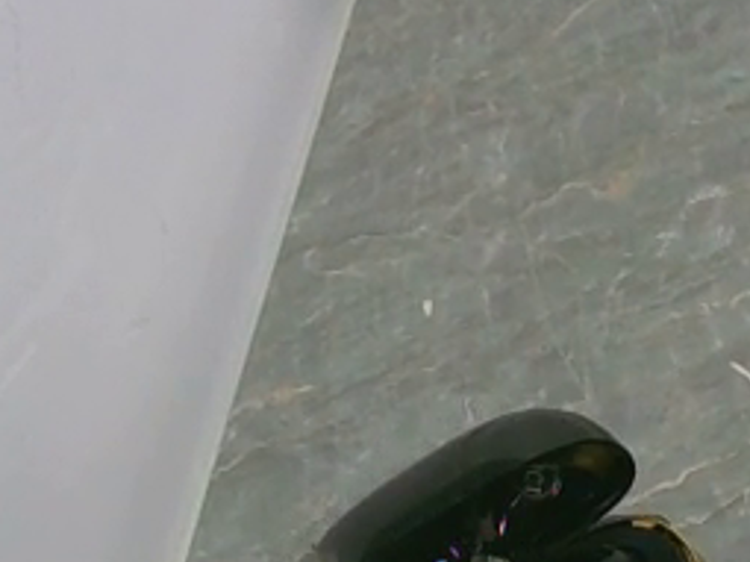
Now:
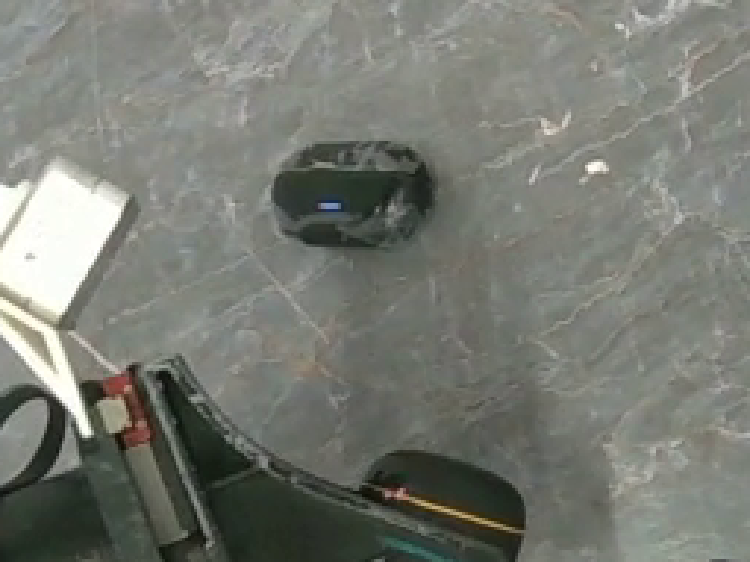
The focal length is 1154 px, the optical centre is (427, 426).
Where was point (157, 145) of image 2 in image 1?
out of view
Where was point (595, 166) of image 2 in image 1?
out of view
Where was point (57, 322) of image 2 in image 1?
moved
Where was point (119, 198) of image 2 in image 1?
moved
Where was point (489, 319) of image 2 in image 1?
out of view
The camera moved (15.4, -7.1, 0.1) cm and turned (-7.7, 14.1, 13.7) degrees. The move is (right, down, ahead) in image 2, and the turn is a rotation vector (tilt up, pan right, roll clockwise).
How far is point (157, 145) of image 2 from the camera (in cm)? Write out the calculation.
Match in image 1: out of view, so can't triangulate
Depth ≈ 50.7 cm
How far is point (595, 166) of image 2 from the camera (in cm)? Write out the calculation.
Match in image 1: out of view, so can't triangulate
Depth ≈ 40.3 cm
